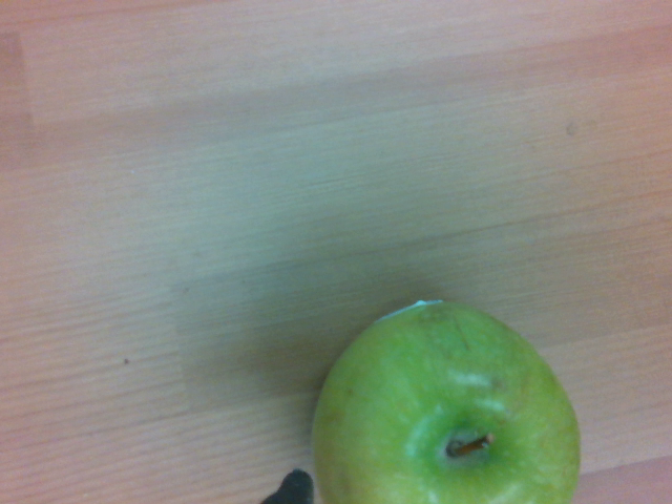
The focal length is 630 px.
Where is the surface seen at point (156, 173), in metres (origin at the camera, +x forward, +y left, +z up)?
(0.200, 0.056, 0.025)

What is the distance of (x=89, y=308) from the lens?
19.5 centimetres

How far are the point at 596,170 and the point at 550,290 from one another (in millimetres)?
42

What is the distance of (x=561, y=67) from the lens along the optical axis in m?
0.211

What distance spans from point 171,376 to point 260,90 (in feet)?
0.309

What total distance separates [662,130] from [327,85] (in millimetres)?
111

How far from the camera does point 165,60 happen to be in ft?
0.668

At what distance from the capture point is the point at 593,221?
208mm

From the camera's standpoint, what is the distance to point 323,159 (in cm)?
20.5

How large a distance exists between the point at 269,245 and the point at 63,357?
2.76 inches

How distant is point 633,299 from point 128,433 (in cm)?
16.4

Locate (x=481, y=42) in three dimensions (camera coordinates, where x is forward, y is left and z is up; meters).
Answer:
(0.211, -0.048, 0.070)

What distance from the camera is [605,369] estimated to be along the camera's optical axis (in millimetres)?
204

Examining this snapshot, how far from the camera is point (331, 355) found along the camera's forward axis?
199mm

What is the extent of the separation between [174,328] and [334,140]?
0.078 meters

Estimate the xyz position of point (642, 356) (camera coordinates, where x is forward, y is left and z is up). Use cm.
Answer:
(20.6, -9.8, -3.3)

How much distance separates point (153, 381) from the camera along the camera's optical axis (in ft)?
0.637

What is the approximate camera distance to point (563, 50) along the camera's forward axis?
0.695 ft
